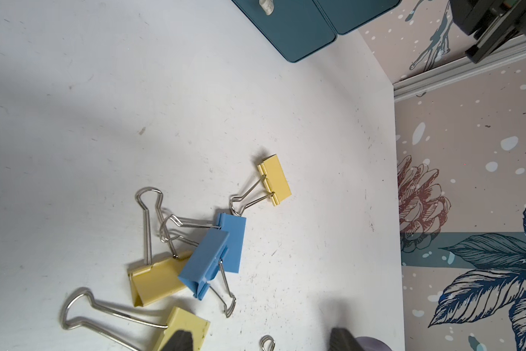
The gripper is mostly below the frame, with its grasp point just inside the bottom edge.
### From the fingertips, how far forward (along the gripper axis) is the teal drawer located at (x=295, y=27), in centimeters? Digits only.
30.5

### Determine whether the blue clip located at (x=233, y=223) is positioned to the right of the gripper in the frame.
Nope

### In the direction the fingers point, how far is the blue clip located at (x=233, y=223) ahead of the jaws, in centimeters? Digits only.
14.7

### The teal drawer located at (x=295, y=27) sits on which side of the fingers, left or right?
right

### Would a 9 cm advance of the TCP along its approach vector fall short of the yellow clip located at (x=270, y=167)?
Yep

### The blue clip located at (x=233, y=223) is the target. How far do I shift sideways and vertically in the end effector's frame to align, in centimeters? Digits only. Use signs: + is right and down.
-2.8, 4.8

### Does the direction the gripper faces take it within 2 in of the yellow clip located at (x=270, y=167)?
Yep

